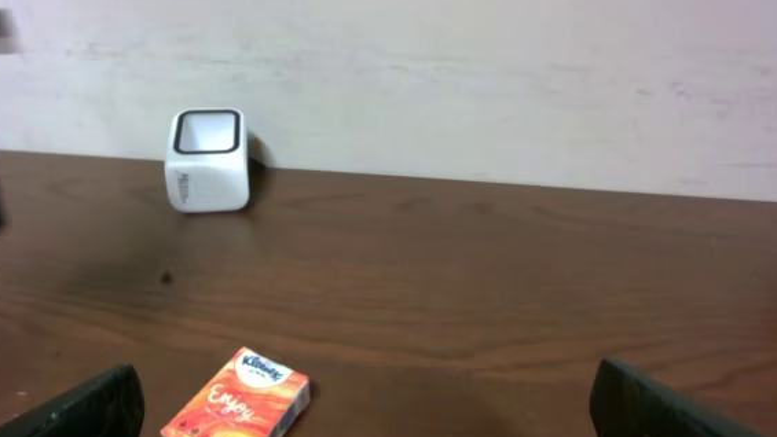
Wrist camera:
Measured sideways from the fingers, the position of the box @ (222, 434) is 3.0 in to the left.
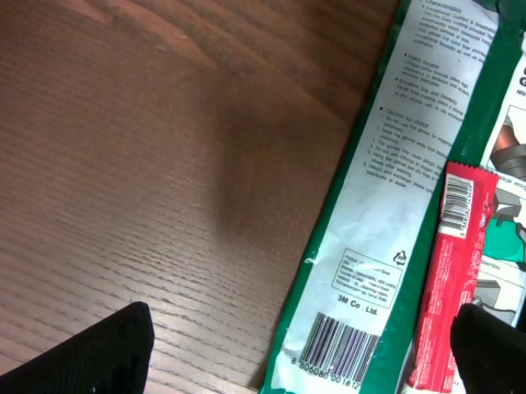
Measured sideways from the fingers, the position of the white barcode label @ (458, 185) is 3.4 in to the right.
